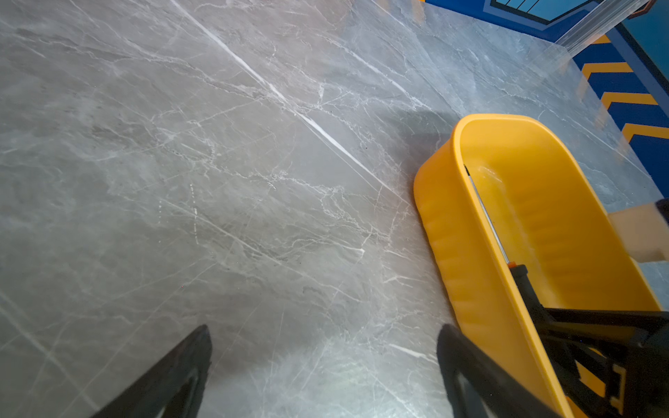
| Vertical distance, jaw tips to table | 7.2 centimeters |
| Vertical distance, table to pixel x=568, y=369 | 3.3 centimeters |
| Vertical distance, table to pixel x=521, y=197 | 1.5 centimeters |
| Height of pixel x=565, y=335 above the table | 4.0 centimeters |
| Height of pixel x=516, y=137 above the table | 5.2 centimeters |
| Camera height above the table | 17.3 centimeters |
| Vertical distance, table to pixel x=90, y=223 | 0.0 centimeters |
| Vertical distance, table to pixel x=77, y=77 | 0.0 centimeters |
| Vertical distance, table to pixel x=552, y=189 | 4.3 centimeters |
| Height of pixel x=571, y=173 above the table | 6.1 centimeters |
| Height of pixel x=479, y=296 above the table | 4.1 centimeters |
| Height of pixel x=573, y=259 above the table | 3.1 centimeters |
